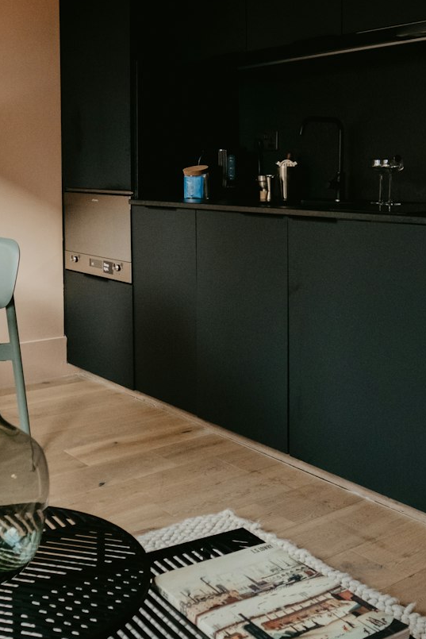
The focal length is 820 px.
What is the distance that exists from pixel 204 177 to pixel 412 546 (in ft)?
5.55

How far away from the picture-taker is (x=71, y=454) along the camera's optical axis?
3.07 metres

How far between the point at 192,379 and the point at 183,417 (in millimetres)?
231

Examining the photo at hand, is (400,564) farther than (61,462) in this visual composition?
No

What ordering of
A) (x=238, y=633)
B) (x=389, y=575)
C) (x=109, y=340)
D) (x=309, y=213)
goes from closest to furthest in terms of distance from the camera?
(x=238, y=633) < (x=389, y=575) < (x=309, y=213) < (x=109, y=340)

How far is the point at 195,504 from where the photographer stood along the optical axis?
2.62 meters

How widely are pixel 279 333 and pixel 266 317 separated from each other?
0.27ft

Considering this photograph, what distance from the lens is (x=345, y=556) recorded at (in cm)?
230

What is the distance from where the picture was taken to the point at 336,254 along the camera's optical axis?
264 centimetres

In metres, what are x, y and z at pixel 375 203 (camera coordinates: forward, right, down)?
(3.12, 0.61, -0.44)

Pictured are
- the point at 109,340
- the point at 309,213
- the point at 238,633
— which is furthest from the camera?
the point at 109,340

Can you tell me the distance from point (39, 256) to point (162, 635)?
302 cm

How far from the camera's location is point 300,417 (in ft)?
9.45

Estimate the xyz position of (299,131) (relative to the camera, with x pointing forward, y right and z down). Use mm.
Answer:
(3404, 364, -793)

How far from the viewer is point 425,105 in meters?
2.94

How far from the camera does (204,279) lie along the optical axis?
127 inches

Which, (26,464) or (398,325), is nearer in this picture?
(26,464)

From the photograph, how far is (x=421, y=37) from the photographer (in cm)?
262

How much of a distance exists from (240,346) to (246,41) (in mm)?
1182

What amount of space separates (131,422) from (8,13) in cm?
201

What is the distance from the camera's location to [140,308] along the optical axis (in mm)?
3618

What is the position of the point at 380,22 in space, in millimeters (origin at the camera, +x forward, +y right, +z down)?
(2616, 549, -969)

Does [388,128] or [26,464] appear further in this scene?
[388,128]
